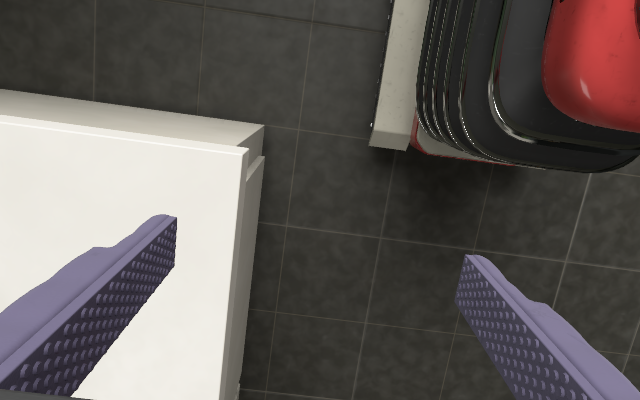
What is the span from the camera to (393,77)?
116.9 cm

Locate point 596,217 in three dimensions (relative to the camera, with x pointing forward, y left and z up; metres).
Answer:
(1.425, -0.865, -0.055)

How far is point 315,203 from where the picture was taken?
140.6 cm

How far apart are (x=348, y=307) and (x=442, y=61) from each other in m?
0.874

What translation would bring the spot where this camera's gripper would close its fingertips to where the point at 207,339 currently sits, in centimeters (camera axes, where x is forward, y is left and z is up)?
(30.8, 12.7, -13.0)

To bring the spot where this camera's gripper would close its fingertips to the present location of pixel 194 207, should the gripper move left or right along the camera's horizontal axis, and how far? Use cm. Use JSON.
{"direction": "left", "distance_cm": 13.1}

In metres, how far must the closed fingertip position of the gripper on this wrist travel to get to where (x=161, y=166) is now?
0.313

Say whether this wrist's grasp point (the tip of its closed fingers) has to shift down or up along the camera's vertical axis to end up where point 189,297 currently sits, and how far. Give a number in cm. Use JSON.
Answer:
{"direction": "down", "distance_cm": 8.0}

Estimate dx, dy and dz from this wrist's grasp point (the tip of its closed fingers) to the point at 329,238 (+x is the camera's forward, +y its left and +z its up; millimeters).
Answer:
(1227, -30, -94)

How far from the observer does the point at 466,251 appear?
1448 millimetres

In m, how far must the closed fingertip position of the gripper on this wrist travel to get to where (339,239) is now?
1.233

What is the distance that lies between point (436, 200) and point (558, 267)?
463 mm

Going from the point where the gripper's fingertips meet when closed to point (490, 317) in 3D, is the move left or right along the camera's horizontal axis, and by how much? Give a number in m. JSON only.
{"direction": "right", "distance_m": 0.064}

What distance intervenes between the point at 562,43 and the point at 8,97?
1209 millimetres

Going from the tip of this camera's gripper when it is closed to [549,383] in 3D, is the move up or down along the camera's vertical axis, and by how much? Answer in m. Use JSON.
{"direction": "down", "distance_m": 0.025}

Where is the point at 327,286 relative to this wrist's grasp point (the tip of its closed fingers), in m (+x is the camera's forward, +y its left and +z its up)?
(1.266, -0.025, -0.252)

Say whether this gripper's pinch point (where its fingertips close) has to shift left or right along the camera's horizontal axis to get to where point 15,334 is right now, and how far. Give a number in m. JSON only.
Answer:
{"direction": "left", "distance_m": 0.068}

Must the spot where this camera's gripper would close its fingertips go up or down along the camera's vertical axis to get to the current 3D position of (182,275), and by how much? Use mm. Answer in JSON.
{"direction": "down", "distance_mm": 55}

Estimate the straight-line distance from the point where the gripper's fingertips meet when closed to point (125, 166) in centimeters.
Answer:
33.3

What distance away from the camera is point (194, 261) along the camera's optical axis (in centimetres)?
49.2
